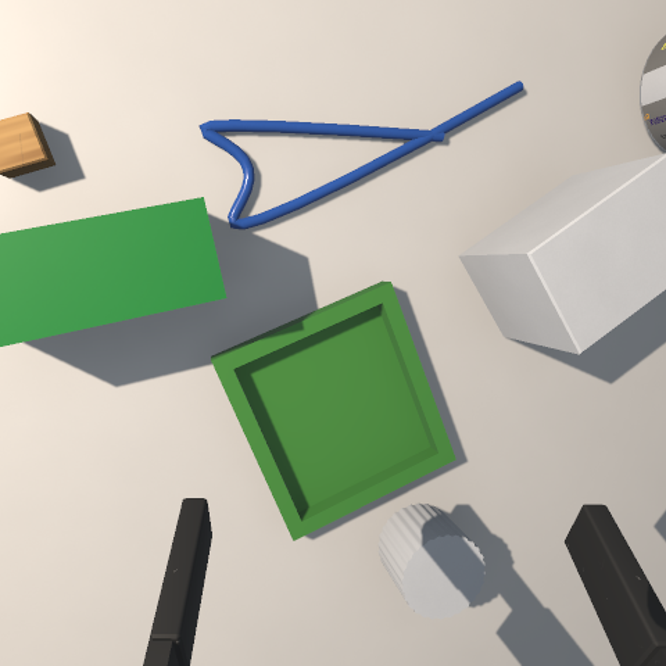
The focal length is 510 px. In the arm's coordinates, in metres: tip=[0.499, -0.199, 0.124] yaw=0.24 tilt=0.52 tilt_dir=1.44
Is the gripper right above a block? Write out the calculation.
Block: at (75, 275)
Spot straight below the gripper: (293, 391)
Offset right in the image ≈ -0.084 m
Offset up in the image ≈ 0.055 m
Image right, in the arm's axes = (cos(yaw), sin(yaw)) = (cos(0.24), sin(0.24)) = (0.971, 0.238)
Image up, in the arm's axes = (-sin(yaw), cos(yaw)) = (-0.238, 0.971)
Move = offset right * image right + offset up * image up = -0.084 * (0.971, 0.238) + 0.055 * (-0.238, 0.971) = (-0.095, 0.033) m
Goal = tip + move = (0.499, -0.199) + (-0.095, 0.033) = (0.404, -0.166) m
Length of the move = sqrt((-0.095)^2 + 0.033^2) = 0.101 m
Lined up (within 0.02 m)? 0.101 >= 0.02, so no
